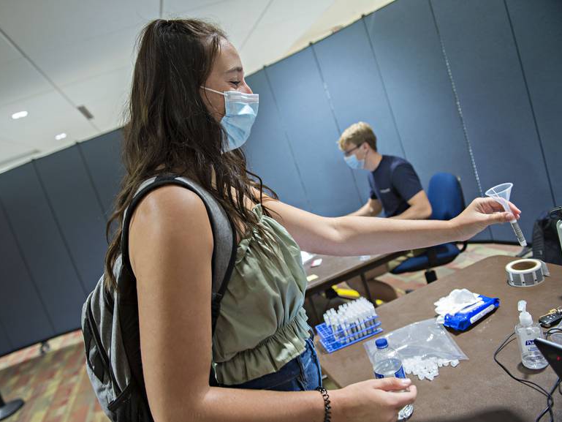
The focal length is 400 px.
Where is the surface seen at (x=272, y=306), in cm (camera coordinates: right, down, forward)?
(-2, 18, 74)

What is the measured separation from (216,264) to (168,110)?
1.09 feet

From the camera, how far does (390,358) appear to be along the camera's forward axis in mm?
1045

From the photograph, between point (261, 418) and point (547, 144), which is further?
point (547, 144)

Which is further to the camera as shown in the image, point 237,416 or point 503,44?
point 503,44

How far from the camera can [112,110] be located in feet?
16.9

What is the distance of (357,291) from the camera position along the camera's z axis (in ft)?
11.1

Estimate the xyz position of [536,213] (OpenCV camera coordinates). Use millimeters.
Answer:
(2111, 18, 3342)

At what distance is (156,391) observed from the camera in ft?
1.95

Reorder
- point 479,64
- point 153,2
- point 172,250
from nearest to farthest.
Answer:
point 172,250
point 153,2
point 479,64

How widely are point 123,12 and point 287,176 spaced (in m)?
2.84

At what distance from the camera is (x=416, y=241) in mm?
1147

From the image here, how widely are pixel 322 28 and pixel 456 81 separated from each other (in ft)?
7.49

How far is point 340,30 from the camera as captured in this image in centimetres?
427

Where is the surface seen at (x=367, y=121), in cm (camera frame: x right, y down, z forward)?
(95, -99, 441)

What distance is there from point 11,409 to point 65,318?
195cm

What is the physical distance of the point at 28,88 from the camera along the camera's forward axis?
359 cm

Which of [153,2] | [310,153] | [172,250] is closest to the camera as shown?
[172,250]

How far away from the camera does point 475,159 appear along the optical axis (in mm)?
3662

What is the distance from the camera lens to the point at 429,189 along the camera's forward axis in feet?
10.1

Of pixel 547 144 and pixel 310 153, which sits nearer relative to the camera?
pixel 547 144

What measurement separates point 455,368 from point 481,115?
302 centimetres

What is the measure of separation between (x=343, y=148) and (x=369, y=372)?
2.38 metres
